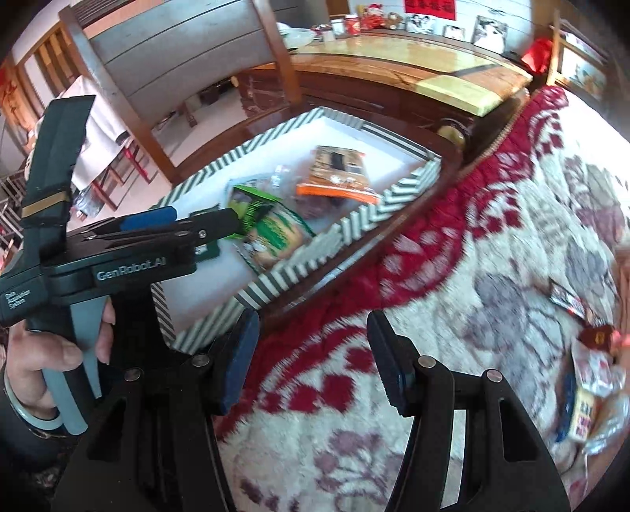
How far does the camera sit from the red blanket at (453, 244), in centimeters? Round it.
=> Close to 22 cm.
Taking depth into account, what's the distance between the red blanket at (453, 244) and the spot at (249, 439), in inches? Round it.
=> About 10 in, straight-line.
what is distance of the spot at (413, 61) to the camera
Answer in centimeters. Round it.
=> I'd estimate 51 cm.
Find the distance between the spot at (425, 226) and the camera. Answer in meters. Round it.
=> 0.24 m.
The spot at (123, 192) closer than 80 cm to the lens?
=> nope
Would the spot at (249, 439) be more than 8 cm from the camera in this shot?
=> yep
